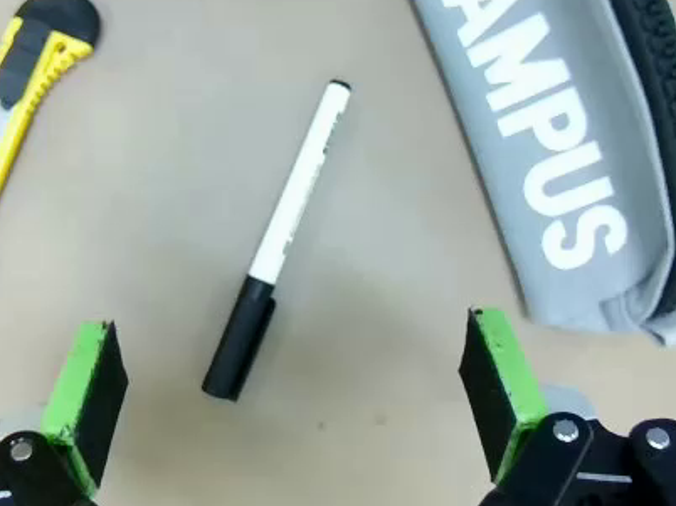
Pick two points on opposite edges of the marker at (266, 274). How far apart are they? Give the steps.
Actual size ~ 13.8 cm
Edges: (217, 397), (343, 82)
Apparent size = sqrt((343 - 217)**2 + (397 - 82)**2) = 339 px
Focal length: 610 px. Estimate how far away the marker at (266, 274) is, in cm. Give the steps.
Depth = focal length * actual size / apparent size = 610 * 13.8 / 339 = 24.8 cm
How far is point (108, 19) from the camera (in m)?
0.249
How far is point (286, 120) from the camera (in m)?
0.254
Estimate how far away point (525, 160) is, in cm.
24.0
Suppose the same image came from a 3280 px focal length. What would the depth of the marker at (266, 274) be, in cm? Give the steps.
Depth = focal length * actual size / apparent size = 3280 * 13.8 / 339 = 133.5 cm
